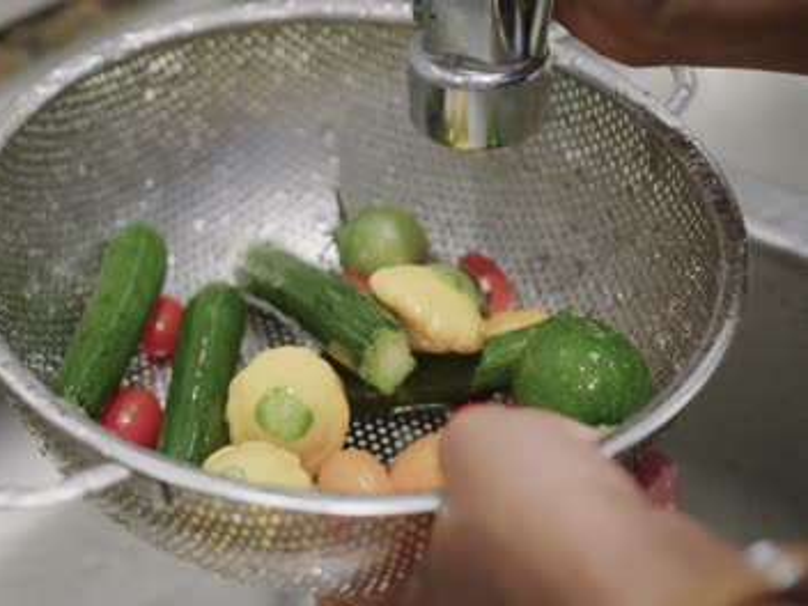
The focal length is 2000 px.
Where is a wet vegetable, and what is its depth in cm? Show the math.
Location: (581, 373)
Edge pixels: (522, 359), (650, 386)
Apparent size = √((650 - 522)² + (386 - 359)²) = 131 px
Physical size ≈ 4.4 cm
Distance = focal length · physical size / apparent size = 2000 · 4.4 / 131 = 67.2 cm
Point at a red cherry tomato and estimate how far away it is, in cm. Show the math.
Location: (161, 329)
Edge pixels: (152, 359), (171, 297)
Apparent size = √((171 - 152)² + (359 - 297)²) = 65 px
Physical size ≈ 2.4 cm
Distance = focal length · physical size / apparent size = 2000 · 2.4 / 65 = 73.8 cm
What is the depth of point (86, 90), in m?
0.738
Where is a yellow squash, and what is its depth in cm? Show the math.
Location: (290, 405)
Edge pixels: (235, 377), (345, 434)
Apparent size = √((345 - 235)² + (434 - 377)²) = 124 px
Physical size ≈ 4.2 cm
Distance = focal length · physical size / apparent size = 2000 · 4.2 / 124 = 67.7 cm
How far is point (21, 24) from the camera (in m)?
0.913
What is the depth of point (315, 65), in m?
0.770
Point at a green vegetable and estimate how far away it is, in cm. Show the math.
Location: (446, 377)
Edge pixels: (352, 407), (540, 324)
Apparent size = √((540 - 352)² + (407 - 324)²) = 206 px
Physical size ≈ 7.3 cm
Distance = focal length · physical size / apparent size = 2000 · 7.3 / 206 = 70.9 cm
